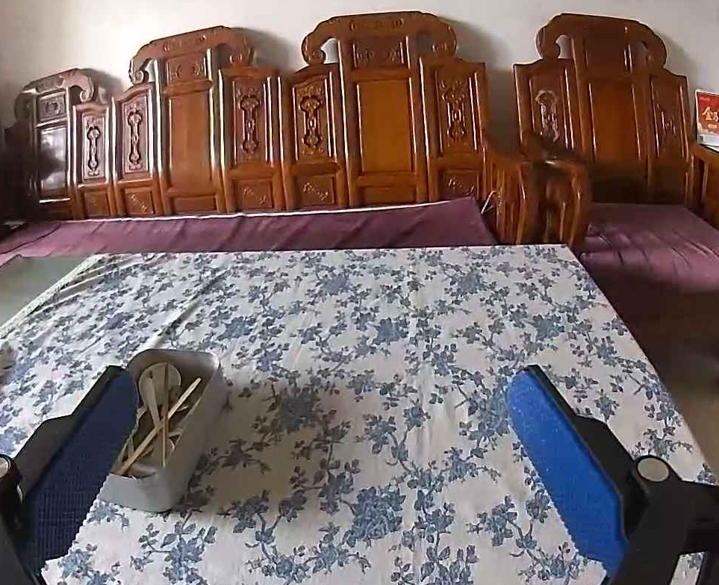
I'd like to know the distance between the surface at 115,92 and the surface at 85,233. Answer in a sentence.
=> The estimated distance from the surface at 85,233 to the surface at 115,92 is 2.0 feet.
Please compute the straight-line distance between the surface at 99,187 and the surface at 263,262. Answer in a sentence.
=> From the surface at 99,187 to the surface at 263,262 it is 3.9 feet.
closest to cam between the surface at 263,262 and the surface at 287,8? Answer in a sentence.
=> Looking at the surface at 263,262 and the surface at 287,8, the camera sits closer to the surface at 263,262.
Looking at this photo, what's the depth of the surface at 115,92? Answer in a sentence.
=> Measured from the camera, the surface at 115,92 is 5.1 feet away.
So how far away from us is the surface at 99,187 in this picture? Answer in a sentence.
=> The depth of the surface at 99,187 is 5.3 feet.
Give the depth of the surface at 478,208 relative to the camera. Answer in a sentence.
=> The estimated depth of the surface at 478,208 from the camera is 4.5 feet.
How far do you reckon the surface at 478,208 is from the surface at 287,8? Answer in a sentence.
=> The actual distance between the surface at 478,208 and the surface at 287,8 is close to 3.1 feet.
